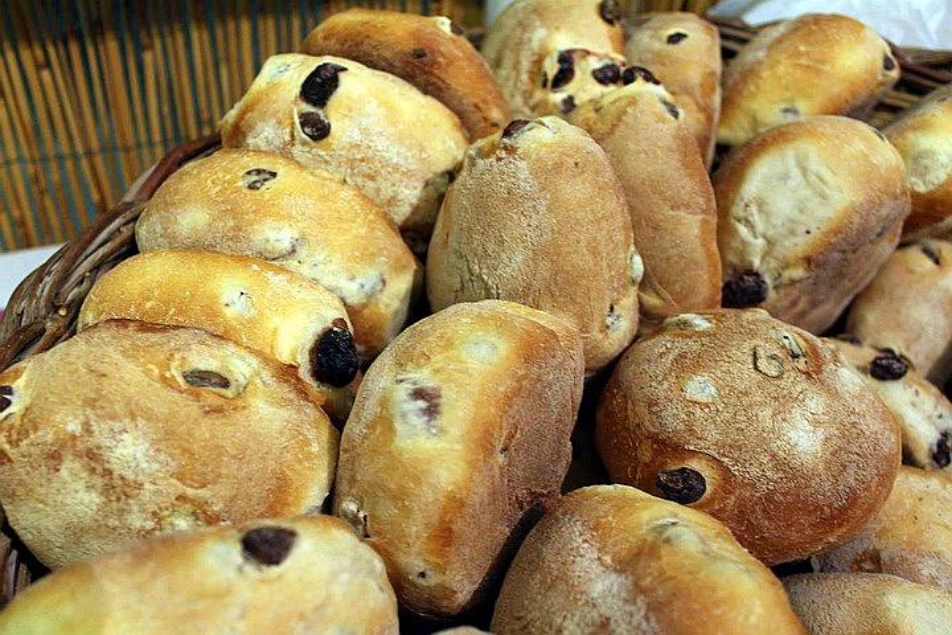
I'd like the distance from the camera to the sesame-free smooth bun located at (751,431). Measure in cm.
It's 41.6 cm away.
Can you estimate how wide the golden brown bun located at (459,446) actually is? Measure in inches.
I'd put it at 2.5 in.
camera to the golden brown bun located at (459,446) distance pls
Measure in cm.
Roughly 37.9 cm.
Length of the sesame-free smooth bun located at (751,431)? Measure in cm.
Around 9.3 cm long.
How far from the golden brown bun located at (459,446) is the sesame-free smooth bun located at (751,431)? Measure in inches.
Just about 3.8 in.
